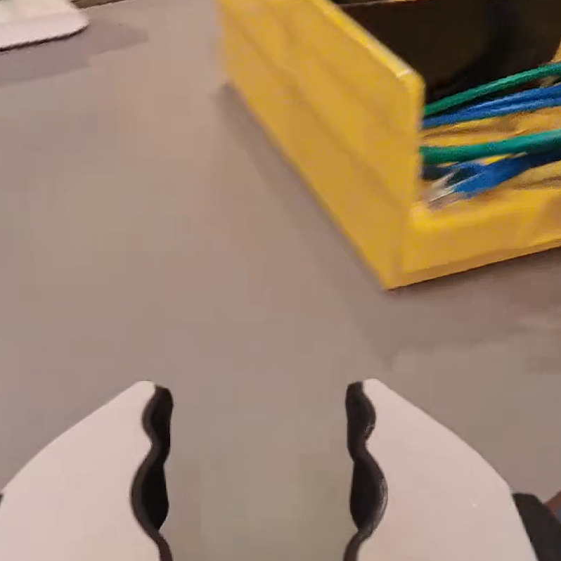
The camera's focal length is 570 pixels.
* **the yellow bin seen at (322, 85) observed depth:** 313 millimeters.
* **camera depth of the spot at (255, 218):** 350 millimeters.
* **the spot at (519, 147) range from camera:** 268 millimeters.
* **the spot at (217, 152)-the spot at (419, 429) closer to camera:** The spot at (419, 429).
